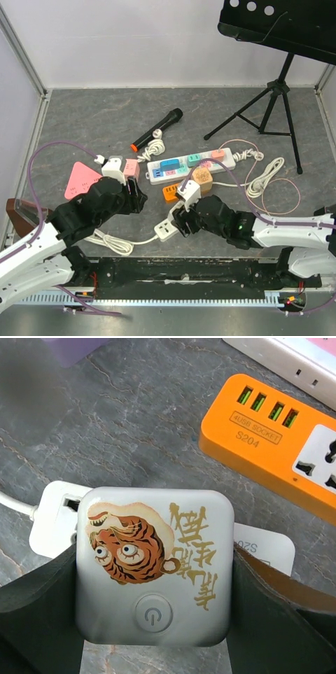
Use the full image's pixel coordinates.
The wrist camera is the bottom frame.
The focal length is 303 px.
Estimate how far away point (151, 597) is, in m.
0.104
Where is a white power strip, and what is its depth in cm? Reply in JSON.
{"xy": [55, 516], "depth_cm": 19.0}
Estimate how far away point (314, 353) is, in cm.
19.0
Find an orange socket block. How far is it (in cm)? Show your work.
Location: (283, 443)
Edge pixels: (287, 499), (331, 418)
Size in the image = √((331 − 287)² + (499 − 418)²) = 92 px
Real size ≈ 5.5 cm
Depth = focal length × real size / size in the image = 303 × 5.5 / 92 = 18.1 cm
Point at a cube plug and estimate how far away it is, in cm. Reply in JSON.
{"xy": [153, 566], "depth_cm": 10.5}
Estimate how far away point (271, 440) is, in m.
0.183
